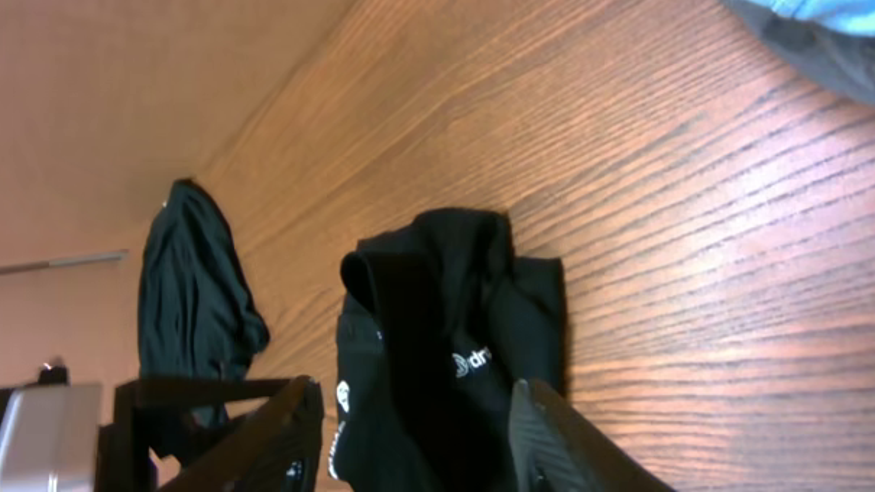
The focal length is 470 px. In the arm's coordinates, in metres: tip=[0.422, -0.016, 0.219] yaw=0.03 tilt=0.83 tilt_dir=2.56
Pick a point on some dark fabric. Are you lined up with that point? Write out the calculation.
Dark fabric: pixel (453, 319)
Going straight down, the gripper lands at: (685, 294)
Offset right in the picture ≈ -0.128 m
Offset up in the picture ≈ -0.023 m
Picture right, in the arm's axes = (cos(yaw), sin(yaw)) = (cos(0.03), sin(0.03)) = (1.000, 0.030)
Picture up, in the arm's axes = (-sin(yaw), cos(yaw)) = (-0.030, 1.000)
Move = offset right × picture right + offset up × picture up = -0.128 × (1.000, 0.030) + (-0.023) × (-0.030, 1.000) = (-0.127, -0.027) m
Goal = tip + move = (0.422, -0.016) + (-0.127, -0.027) = (0.295, -0.043) m
Distance to move = √((-0.127)² + (-0.027)²) = 0.130 m
Lined up (within 0.02 m)? 0.130 ≥ 0.02, so no
